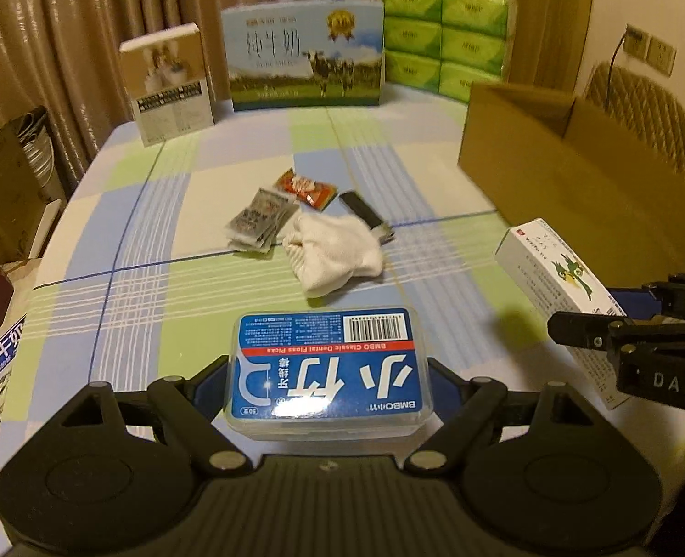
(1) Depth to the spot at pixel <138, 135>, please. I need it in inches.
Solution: Looks like 21.1 in.
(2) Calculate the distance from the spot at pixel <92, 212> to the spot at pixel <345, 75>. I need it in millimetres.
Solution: Approximately 478 mm.
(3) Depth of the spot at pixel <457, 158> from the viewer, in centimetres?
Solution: Approximately 47.6 cm.
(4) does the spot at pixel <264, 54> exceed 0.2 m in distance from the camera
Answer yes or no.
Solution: Yes.
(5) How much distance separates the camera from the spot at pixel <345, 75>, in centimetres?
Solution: I'd say 54.0 cm.
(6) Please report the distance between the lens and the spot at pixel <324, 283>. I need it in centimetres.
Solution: 28.2 cm, roughly.
